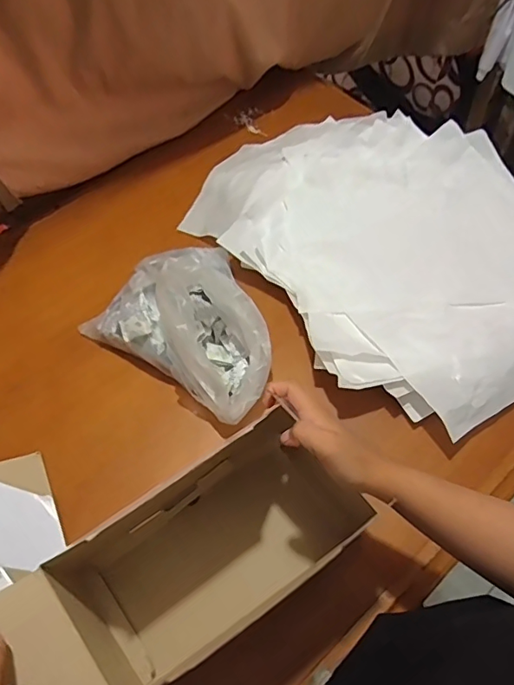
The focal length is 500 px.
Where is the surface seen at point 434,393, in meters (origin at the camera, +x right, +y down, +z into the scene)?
(0.211, 0.063, 0.577)

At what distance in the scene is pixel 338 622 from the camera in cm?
52.6

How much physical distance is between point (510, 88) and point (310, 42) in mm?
381

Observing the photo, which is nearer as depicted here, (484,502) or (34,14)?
(484,502)

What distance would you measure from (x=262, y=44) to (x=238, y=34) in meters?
0.07

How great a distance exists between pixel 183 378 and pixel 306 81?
653mm

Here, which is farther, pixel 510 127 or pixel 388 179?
pixel 510 127

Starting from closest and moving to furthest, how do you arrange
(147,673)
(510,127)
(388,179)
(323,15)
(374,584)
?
1. (147,673)
2. (374,584)
3. (388,179)
4. (323,15)
5. (510,127)

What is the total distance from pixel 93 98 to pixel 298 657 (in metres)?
0.81

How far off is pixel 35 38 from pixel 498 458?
773 mm

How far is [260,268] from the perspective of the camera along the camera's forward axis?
2.326ft

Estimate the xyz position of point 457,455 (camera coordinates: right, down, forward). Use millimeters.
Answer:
(243, 138, 579)

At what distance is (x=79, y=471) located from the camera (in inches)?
23.67

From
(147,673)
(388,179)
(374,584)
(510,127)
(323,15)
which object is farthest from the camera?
(510,127)

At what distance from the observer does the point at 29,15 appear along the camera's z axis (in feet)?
2.25

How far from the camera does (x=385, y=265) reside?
0.71 meters

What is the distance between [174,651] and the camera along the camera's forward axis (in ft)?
1.62

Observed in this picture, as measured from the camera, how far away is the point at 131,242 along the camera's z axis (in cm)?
80.2

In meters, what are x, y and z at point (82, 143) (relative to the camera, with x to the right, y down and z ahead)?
(-0.259, -0.291, 0.822)

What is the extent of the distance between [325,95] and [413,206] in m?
0.33

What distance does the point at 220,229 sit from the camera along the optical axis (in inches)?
30.77

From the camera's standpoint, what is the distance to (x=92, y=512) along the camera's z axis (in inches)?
22.30

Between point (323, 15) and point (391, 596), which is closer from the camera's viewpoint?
point (391, 596)
